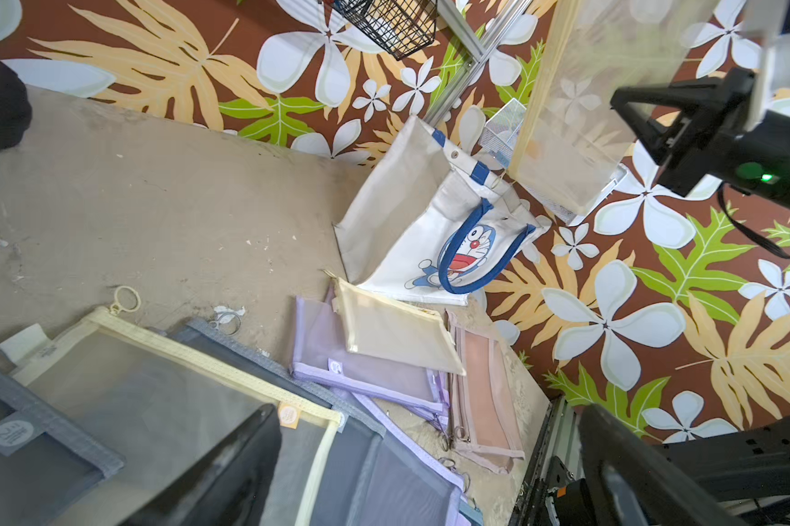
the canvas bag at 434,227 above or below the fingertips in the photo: Above.
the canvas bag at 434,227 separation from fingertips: 370 millimeters.
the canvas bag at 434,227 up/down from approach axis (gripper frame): Down by 90 millimeters.
